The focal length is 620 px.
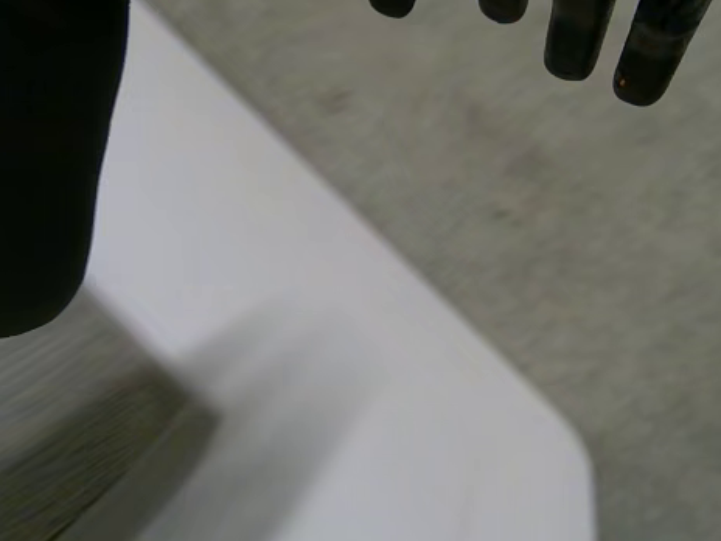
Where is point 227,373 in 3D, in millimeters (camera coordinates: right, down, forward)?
(-78, 61, 366)

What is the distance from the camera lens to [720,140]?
52.7 centimetres

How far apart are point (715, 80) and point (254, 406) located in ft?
1.539

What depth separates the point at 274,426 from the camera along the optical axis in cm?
35.7

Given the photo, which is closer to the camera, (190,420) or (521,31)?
(190,420)

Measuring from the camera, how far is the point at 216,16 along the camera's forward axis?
2.100ft

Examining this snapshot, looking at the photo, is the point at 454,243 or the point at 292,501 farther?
the point at 454,243

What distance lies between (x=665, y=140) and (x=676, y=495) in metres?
0.369

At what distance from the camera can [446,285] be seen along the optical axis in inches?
25.45

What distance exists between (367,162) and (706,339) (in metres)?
0.376

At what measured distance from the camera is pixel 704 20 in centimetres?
50.5

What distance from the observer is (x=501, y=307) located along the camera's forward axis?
24.99 inches

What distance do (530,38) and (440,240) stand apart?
21.3 cm

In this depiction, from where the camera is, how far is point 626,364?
610mm

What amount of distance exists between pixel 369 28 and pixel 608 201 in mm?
285

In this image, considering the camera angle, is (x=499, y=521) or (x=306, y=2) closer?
(x=499, y=521)

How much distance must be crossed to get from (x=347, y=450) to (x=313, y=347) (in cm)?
8.6

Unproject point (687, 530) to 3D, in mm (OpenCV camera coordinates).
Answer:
(347, 276, 641)

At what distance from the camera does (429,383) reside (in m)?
0.511

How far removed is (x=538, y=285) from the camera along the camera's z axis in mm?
615

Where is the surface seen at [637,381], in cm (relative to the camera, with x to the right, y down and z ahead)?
(28.0, 11.2, 61.2)
